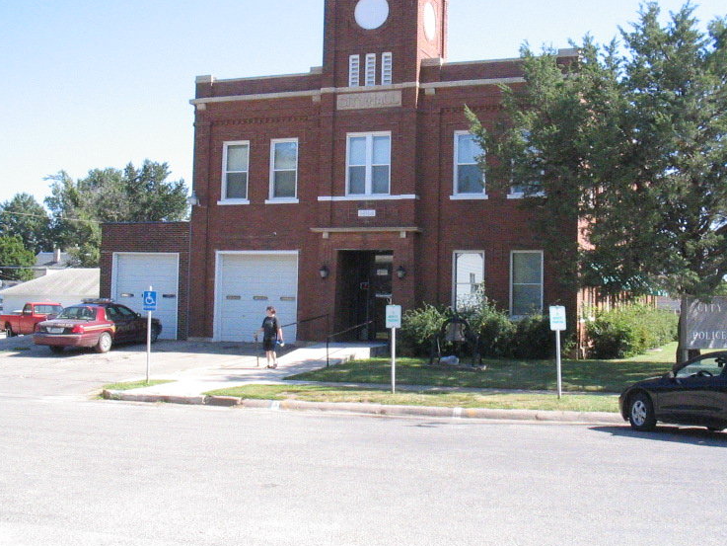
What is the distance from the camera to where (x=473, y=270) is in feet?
83.8

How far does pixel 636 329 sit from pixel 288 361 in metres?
10.3

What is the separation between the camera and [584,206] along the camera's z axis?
64.1 feet

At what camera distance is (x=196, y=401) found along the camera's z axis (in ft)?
56.4

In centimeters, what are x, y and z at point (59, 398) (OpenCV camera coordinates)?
(-625, 257, 1797)

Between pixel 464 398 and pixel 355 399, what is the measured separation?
82.4 inches

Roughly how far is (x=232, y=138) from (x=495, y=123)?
9.99 m

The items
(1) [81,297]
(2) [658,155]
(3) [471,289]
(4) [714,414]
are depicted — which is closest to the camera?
(4) [714,414]

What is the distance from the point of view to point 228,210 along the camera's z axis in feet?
92.2

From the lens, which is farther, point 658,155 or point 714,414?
point 658,155

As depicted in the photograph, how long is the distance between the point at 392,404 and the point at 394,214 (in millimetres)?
10576

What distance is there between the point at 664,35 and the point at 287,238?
13301 millimetres

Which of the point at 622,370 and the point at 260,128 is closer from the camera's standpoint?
the point at 622,370

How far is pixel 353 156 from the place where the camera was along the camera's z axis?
26580 millimetres

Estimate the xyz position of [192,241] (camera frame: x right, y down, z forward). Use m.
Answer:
(-5.64, -1.05, 28.39)

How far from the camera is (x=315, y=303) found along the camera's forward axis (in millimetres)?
26774

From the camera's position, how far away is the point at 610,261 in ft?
61.8

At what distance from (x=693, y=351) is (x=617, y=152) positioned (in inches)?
197

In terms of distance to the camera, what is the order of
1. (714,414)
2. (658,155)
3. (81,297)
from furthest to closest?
(81,297), (658,155), (714,414)

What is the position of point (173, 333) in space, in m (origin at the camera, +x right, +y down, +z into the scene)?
(-6.43, 2.02, 29.19)

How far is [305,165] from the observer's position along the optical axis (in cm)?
2718

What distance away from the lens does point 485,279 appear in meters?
25.2

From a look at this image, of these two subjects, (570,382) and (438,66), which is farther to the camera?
(438,66)
